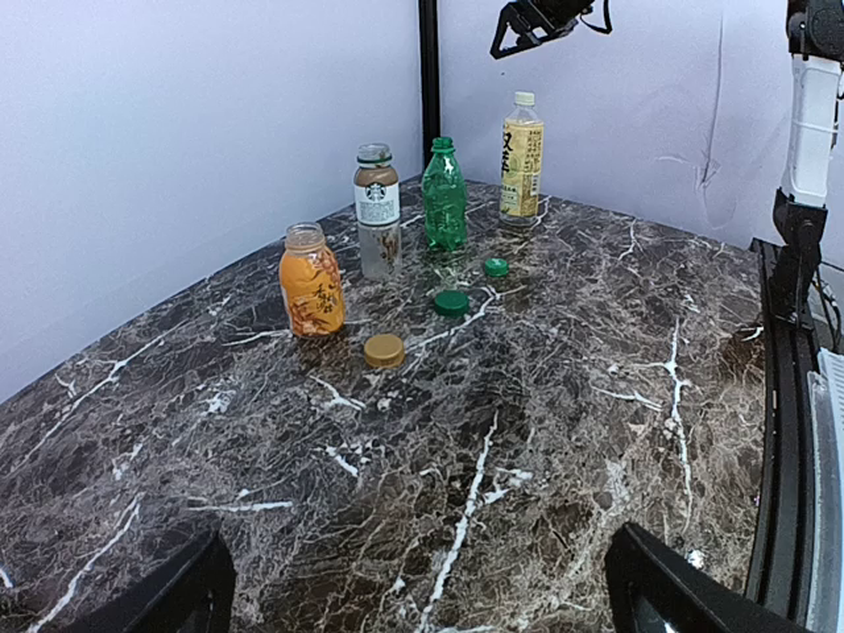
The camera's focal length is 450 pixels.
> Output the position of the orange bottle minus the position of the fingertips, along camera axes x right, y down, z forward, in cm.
(-10.1, -9.9, 33.8)
